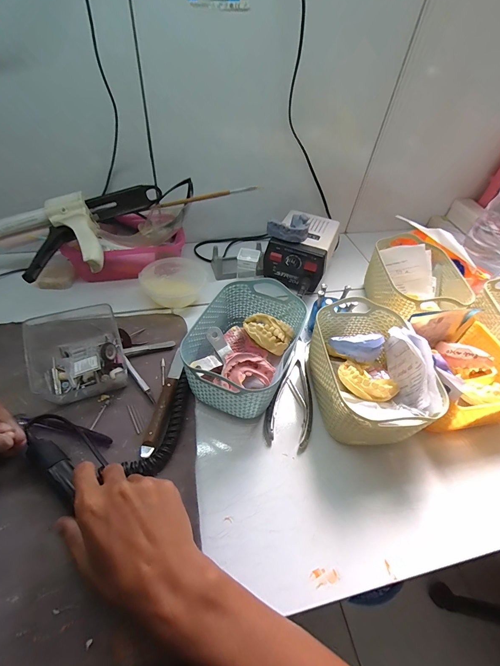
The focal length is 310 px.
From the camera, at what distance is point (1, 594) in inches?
9.47

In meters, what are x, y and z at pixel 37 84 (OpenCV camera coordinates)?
(-0.301, -0.350, 0.439)

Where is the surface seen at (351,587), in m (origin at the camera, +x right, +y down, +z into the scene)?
(0.091, 0.231, 0.270)

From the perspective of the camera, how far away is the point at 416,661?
81.7 cm

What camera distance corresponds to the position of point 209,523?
0.293 metres

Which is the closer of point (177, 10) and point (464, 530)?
point (464, 530)

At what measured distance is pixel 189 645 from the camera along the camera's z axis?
0.644 ft

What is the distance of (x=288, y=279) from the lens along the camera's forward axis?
53.7cm

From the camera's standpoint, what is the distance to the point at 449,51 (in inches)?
22.76

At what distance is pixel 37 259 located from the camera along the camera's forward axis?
1.377 ft

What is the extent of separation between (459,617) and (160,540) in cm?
107.3

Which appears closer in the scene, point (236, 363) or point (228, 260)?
point (236, 363)

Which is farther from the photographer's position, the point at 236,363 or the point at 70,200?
the point at 70,200

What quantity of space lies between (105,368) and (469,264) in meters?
0.590

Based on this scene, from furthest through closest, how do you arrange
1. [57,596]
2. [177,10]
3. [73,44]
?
[73,44] → [177,10] → [57,596]

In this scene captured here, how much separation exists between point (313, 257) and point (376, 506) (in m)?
0.355

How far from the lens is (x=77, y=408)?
0.357 m

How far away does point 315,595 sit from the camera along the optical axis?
0.265 metres

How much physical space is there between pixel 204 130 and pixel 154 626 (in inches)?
23.60

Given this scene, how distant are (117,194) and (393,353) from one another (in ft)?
1.524

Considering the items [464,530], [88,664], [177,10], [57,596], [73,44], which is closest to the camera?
[88,664]

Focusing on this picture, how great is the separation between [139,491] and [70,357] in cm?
20.7

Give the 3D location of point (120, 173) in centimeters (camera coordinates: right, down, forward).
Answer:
(-21.2, -25.6, 50.0)
